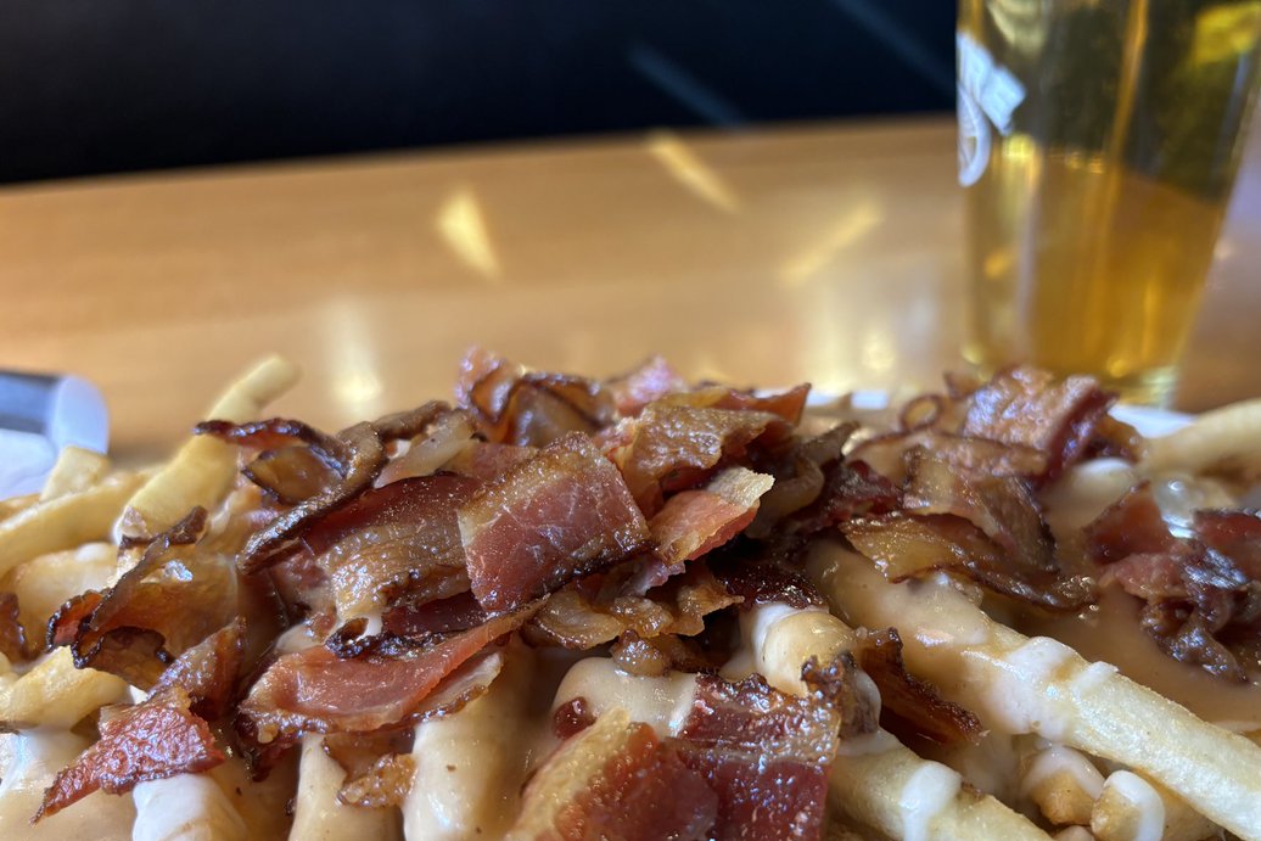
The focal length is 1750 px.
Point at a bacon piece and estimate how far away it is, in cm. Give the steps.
Location: (352, 687)
Endpoints: (241, 716), (504, 631)
Span in pixels = sqrt((504 - 241)^2 + (716 - 631)^2) = 276 px
Real span ≈ 3.3 cm
Depth = focal length * real span / span in pixels = 1750 * 3.3 / 276 = 20.9 cm
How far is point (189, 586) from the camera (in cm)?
22.3
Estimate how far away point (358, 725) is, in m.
0.203
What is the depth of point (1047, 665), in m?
0.204
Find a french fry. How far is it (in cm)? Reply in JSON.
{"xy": [1097, 715], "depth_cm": 20.0}
